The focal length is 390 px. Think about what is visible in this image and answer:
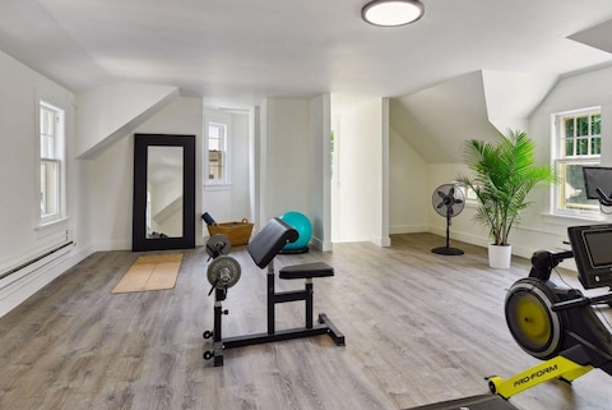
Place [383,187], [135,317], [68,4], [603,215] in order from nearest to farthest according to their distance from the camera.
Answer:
[68,4] < [135,317] < [603,215] < [383,187]

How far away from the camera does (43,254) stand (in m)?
4.46

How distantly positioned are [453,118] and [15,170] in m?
5.48

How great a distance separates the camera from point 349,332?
122 inches

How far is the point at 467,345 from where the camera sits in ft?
9.18

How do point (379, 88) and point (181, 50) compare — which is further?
point (379, 88)

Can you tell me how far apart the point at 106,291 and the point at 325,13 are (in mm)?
3500

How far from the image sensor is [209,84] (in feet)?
18.5

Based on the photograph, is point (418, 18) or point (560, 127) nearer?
point (418, 18)

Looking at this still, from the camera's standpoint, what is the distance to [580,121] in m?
4.64

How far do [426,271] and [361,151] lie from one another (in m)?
2.97

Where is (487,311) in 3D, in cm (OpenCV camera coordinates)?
(165, 95, 346)

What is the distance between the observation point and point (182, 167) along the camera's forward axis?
6468 millimetres

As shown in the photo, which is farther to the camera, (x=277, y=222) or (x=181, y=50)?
(x=181, y=50)

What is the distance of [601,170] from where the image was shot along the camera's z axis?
3.40 meters

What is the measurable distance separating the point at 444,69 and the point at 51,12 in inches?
154

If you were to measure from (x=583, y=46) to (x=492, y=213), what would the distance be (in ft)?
7.71

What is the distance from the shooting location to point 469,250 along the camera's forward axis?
6.17 metres

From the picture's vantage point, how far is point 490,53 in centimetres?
384

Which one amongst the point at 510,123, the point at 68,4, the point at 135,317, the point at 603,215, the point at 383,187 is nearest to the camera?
the point at 68,4

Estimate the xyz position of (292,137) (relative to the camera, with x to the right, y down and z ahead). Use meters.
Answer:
(-0.21, -1.18, 6.76)

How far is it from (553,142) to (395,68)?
2.44 m

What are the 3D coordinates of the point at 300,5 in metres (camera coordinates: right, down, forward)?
(-0.04, -1.48, 2.83)
